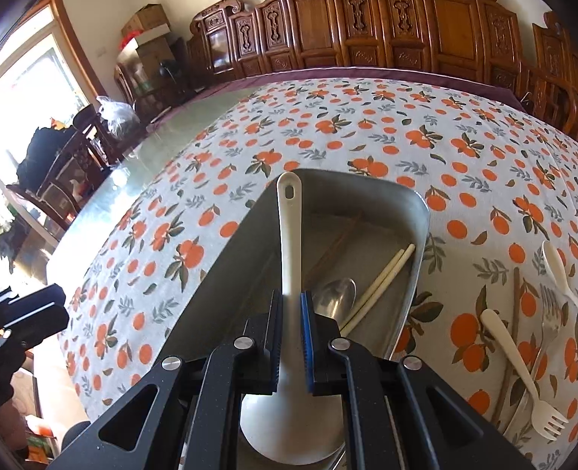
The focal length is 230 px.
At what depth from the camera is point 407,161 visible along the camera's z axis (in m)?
0.238

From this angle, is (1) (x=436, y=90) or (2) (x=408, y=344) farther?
(1) (x=436, y=90)

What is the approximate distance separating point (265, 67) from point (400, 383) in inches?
60.47

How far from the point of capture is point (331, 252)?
191 millimetres

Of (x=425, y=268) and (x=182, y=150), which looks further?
(x=182, y=150)

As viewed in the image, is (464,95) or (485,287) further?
(464,95)

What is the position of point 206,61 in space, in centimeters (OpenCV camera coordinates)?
(-60.9, -128.8, 128.8)

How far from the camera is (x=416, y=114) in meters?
0.298

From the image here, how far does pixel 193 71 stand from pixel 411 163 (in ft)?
6.278

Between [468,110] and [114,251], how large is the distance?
2.165 feet

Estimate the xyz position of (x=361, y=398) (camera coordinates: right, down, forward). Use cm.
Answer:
(2.0, 4.5, 5.1)

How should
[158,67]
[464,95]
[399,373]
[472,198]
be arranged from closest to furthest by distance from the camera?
[399,373] < [472,198] < [464,95] < [158,67]

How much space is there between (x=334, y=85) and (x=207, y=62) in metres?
1.443

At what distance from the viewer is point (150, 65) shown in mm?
1151

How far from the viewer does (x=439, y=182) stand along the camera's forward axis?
20.8 cm

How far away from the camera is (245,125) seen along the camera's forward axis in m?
0.407

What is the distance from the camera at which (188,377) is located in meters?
0.063

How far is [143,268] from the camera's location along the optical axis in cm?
25.0

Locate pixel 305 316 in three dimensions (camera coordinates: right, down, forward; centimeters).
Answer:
(0.7, 3.6, 9.8)

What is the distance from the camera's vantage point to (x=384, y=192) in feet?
0.521

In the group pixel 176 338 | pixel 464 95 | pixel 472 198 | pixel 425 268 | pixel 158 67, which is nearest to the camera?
pixel 176 338

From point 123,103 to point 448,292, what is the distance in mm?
2026

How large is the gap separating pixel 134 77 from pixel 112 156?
715mm
